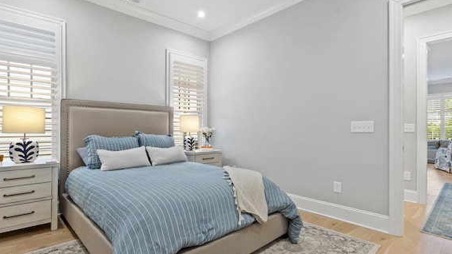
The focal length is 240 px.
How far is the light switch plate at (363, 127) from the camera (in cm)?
262.5
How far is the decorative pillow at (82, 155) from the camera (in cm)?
290.4
